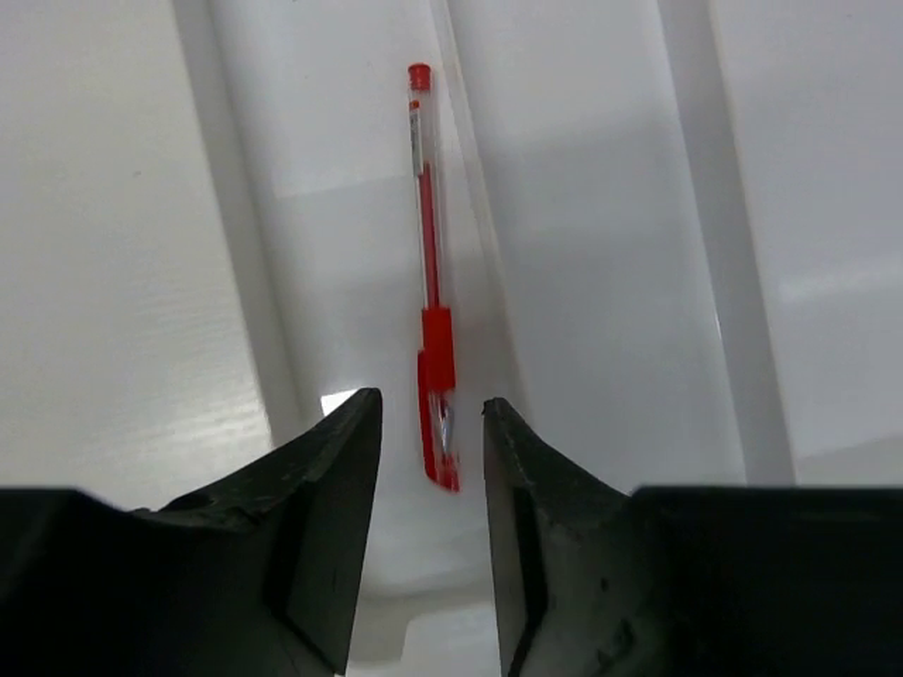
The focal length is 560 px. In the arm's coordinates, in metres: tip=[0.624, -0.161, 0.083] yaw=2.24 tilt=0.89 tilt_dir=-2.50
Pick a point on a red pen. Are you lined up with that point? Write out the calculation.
Red pen: pixel (438, 353)
Where the gripper would land if it went straight down: (429, 392)
Gap right in the image ≈ 0.002 m
Gap up in the image ≈ 0.014 m
Image right, in the arm's axes = (cos(yaw), sin(yaw)) = (cos(2.24), sin(2.24)) = (-0.620, 0.784)
Image up, in the arm's axes = (-sin(yaw), cos(yaw)) = (-0.784, -0.620)
Move = gap right · image right + gap up · image up = 0.002 · (-0.620, 0.784) + 0.014 · (-0.784, -0.620) = (-0.012, -0.007) m
Target = tip + move = (0.624, -0.161) + (-0.012, -0.007) = (0.612, -0.168) m
Distance to move = √((-0.012)² + (-0.007)²) = 0.014 m
Lined up (within 0.02 m)? 0.014 < 0.02, so yes
